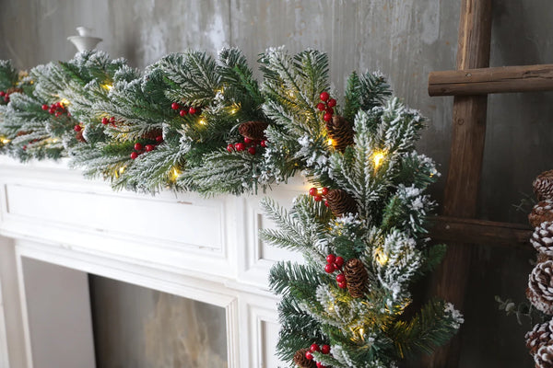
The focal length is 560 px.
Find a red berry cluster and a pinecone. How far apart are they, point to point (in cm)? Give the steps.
Red berry cluster: pixel (247, 145), depth ≈ 88.1 cm
Pinecone: pixel (356, 277), depth ≈ 76.2 cm
Gap in the image plane ≈ 24.1 cm
Depth gap = 88.1 − 76.2 = 11.9 cm
Distance = √(gap in the image plane² + depth gap²) = √(24.1² + 11.9²) = 26.9 cm
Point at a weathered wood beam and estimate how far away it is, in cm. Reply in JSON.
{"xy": [479, 232], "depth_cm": 85.2}
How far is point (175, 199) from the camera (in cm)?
106.3
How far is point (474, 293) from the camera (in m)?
0.992
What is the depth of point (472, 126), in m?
0.861
